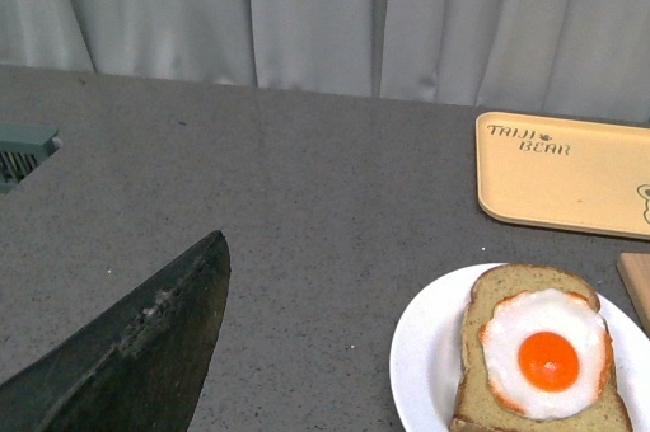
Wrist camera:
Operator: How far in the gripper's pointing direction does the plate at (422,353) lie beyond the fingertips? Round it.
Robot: 7 in
